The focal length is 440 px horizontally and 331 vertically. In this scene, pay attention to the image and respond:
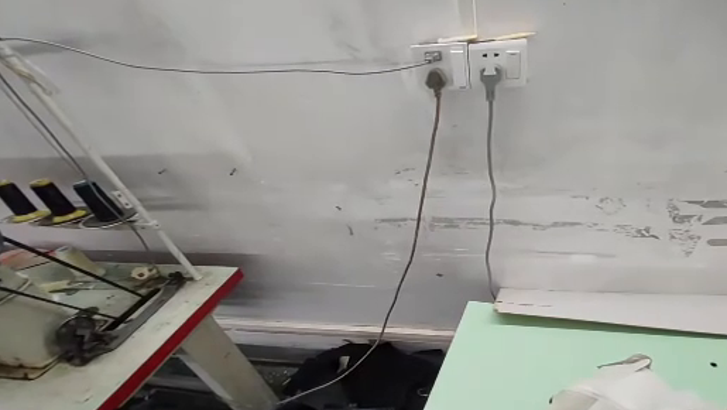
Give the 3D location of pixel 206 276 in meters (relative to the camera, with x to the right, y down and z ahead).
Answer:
(-0.380, 0.242, 1.167)

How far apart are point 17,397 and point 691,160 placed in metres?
1.390

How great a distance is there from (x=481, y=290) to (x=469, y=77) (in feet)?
2.329

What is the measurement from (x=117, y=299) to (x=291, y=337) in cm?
68.6

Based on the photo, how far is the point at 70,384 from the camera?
0.932 metres

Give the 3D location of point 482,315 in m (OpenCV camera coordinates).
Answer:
(0.232, 0.283, 0.809)

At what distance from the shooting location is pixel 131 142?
1.092 m

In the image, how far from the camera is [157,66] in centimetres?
90.0

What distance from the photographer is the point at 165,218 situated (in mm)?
1264

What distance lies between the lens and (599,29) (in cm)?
61.9

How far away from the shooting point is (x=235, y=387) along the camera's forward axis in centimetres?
122.6

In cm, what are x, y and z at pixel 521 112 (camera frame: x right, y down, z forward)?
(27.3, -20.9, 73.1)

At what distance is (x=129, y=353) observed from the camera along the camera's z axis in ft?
3.142

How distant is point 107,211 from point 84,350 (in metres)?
0.382

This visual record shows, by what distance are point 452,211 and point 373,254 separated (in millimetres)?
281

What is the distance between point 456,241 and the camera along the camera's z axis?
1039mm

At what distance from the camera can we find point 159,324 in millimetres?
1030

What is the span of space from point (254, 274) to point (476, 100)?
927 mm
